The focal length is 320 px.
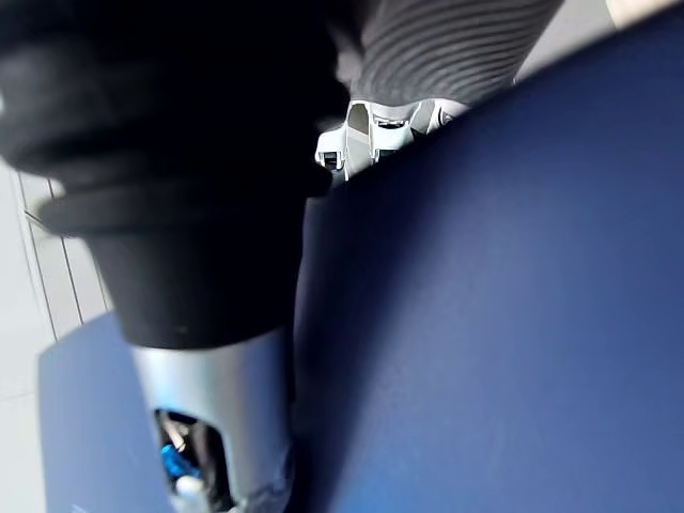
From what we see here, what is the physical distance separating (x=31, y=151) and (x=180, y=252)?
37 mm

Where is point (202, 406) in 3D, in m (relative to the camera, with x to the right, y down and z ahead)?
(-0.032, 0.034, 0.079)

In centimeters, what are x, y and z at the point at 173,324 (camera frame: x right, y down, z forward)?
(-3.7, 1.3, 7.5)

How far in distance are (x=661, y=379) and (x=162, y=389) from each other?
103 mm

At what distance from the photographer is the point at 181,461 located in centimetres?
8.2

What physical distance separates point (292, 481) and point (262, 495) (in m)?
0.01

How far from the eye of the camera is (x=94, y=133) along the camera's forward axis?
2.50 inches

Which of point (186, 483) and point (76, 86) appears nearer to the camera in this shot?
point (76, 86)

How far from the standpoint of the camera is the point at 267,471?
0.09m

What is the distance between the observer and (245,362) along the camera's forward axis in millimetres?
79

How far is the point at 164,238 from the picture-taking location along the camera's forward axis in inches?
2.66

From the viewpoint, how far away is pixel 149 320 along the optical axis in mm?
75

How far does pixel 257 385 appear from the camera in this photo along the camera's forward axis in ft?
0.27

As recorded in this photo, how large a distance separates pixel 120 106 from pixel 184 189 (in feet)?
0.06

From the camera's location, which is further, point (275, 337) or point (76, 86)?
point (275, 337)

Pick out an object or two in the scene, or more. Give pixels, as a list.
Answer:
- folder [514, 321]

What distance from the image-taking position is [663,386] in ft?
0.18
